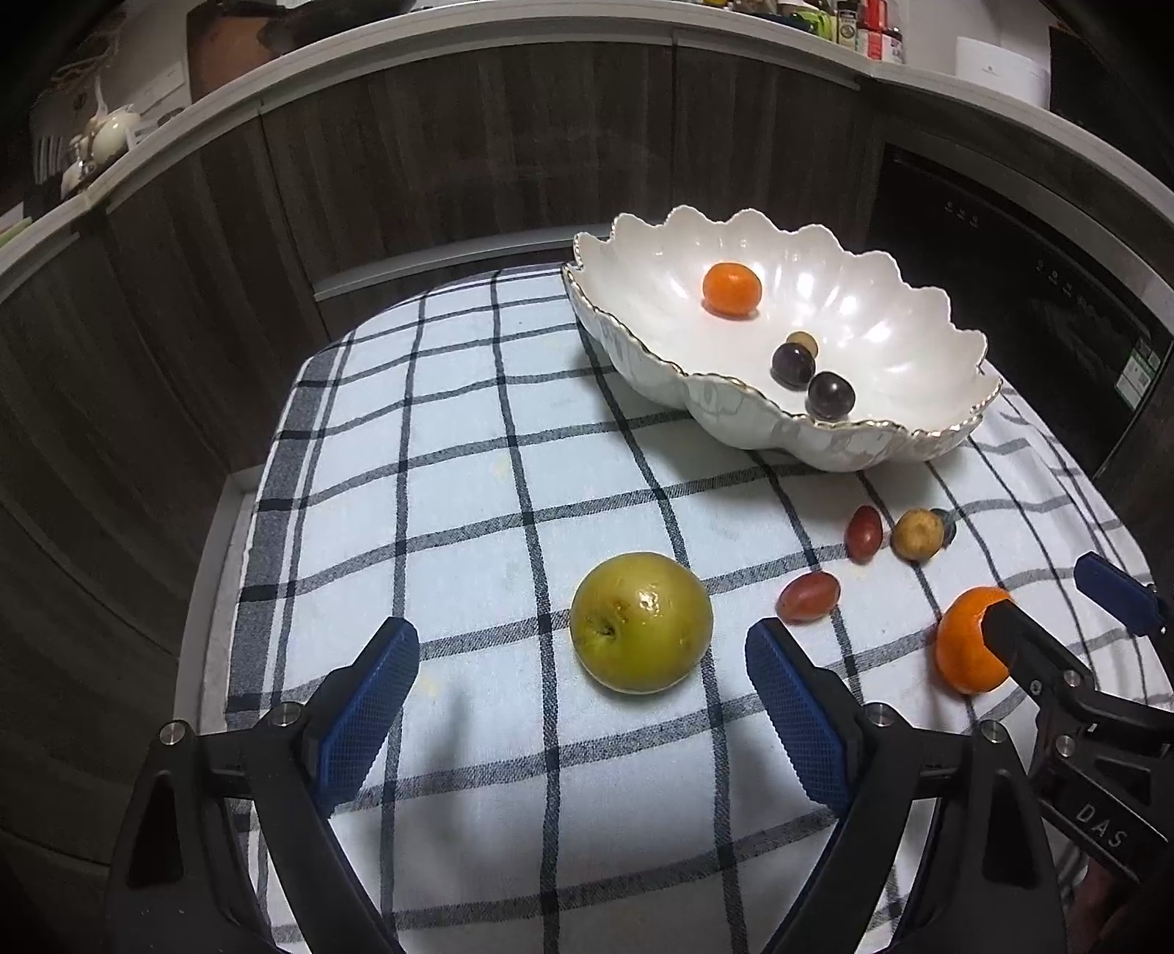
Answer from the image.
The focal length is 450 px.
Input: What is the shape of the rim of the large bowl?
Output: The rim of the bowl is scalloped, with a wavy, petal-like outline.
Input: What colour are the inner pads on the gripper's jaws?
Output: The inner pads on the gripper's jaws are blue.
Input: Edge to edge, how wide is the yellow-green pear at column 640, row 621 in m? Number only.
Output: 0.047
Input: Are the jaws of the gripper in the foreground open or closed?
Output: The jaws of the gripper are open.
